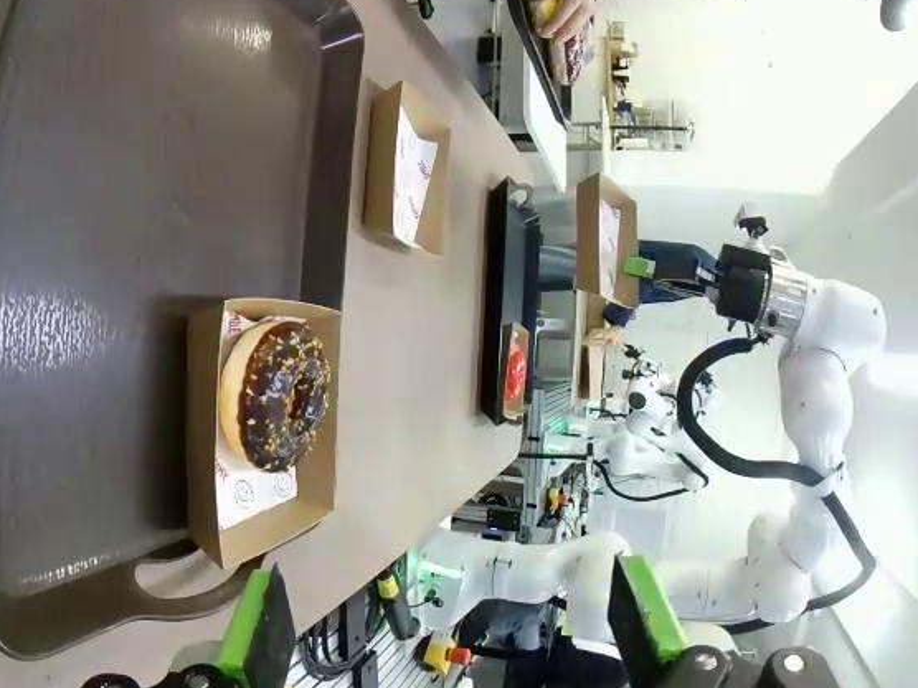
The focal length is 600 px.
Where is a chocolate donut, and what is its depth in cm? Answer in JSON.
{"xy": [278, 370], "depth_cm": 32.5}
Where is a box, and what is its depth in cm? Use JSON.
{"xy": [251, 537], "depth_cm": 33.3}
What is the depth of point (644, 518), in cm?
284.1
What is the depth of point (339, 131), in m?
0.404
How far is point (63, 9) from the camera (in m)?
0.184
